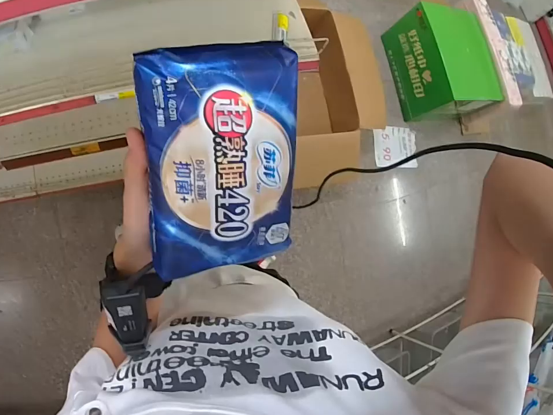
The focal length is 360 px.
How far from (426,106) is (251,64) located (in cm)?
172.5

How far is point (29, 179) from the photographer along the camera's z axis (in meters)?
1.012

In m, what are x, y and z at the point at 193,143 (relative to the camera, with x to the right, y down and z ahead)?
(-0.045, -0.035, 0.188)

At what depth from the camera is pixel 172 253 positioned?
0.227 meters

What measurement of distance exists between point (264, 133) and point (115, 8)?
1.787 feet

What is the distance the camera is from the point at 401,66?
1688 millimetres

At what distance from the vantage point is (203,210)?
0.695 feet

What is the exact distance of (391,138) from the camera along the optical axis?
5.709 ft

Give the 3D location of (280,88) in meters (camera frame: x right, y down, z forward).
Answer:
(0.004, -0.067, 0.198)

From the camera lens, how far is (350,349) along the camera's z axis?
29.5cm

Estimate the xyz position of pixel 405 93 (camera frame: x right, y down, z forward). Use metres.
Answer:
(0.706, -0.549, 1.714)

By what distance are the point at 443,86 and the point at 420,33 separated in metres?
0.274

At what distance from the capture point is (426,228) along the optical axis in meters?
1.911

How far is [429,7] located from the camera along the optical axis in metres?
1.425

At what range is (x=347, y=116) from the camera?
1437 mm
